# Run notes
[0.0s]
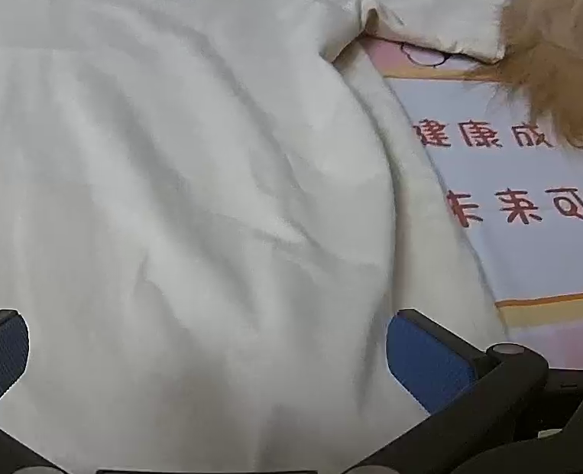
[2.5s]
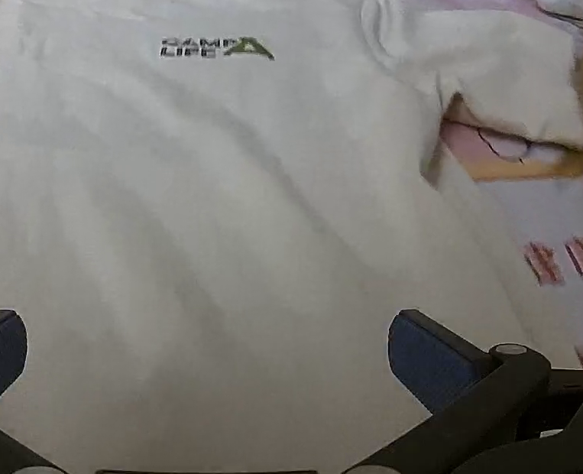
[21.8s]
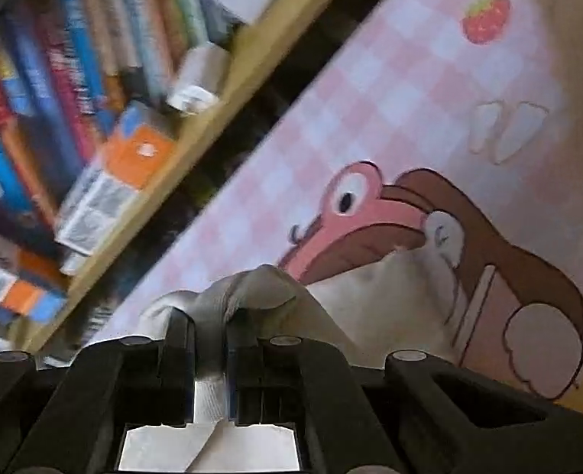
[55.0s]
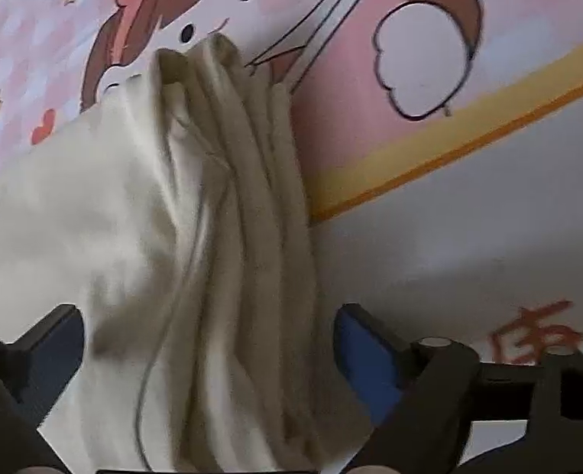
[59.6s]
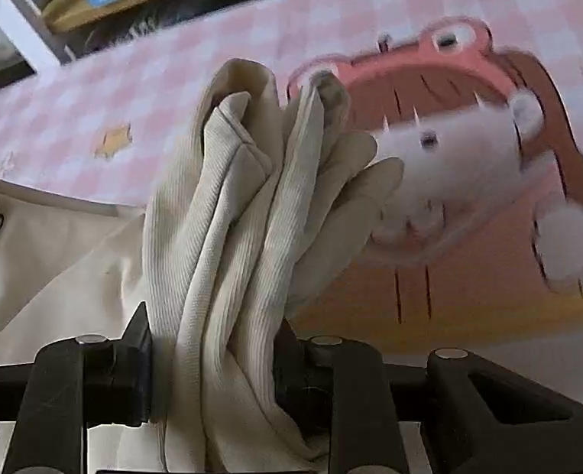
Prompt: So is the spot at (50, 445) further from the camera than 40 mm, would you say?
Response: yes

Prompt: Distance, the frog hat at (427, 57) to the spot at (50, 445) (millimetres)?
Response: approximately 335 mm

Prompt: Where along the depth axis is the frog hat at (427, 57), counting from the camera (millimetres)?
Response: approximately 344 mm

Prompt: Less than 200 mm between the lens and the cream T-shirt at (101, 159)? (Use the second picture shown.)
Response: no

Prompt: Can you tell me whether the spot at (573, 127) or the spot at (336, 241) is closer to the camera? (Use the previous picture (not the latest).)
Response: the spot at (573, 127)

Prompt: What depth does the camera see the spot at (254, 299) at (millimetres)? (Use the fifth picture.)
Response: approximately 114 mm

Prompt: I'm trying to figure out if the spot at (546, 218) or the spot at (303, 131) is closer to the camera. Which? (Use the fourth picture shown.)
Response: the spot at (546, 218)

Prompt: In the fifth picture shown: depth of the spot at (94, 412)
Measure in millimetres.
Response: approximately 91 mm

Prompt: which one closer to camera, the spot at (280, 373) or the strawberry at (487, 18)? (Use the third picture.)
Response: the spot at (280, 373)

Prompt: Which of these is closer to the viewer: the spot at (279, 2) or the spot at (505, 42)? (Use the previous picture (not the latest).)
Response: the spot at (505, 42)

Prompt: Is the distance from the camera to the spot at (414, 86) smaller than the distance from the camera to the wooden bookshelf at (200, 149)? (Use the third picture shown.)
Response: yes

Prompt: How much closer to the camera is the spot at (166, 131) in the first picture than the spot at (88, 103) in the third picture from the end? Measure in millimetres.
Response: 192 mm

